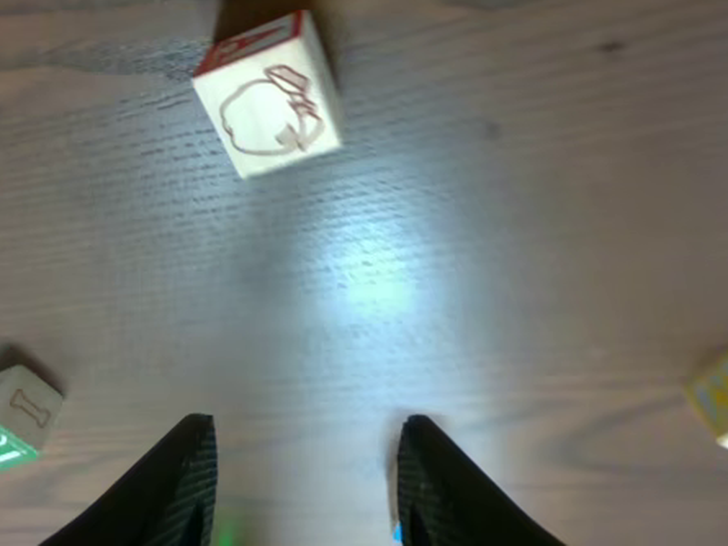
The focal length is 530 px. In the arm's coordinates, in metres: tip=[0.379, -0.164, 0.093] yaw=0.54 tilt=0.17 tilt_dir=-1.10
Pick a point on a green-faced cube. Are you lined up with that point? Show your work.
Green-faced cube: at (12, 412)
Going straight down, the gripper lands at: (304, 175)
Gap right in the image ≈ -0.124 m
Gap up in the image ≈ -0.108 m
Image right, in the arm's axes = (cos(yaw), sin(yaw)) = (cos(0.54), sin(0.54)) = (0.858, 0.514)
Image up, in the arm's axes = (-sin(yaw), cos(yaw)) = (-0.514, 0.858)
Move = gap right × image right + gap up × image up = -0.124 × (0.858, 0.514) + (-0.108) × (-0.514, 0.858) = (-0.051, -0.156) m
New position = tip + move = (0.379, -0.164) + (-0.051, -0.156) = (0.328, -0.320) m
Distance to move = √((-0.051)² + (-0.156)²) = 0.164 m
Lined up (within 0.02 m)? 0.164 ≥ 0.02, so no
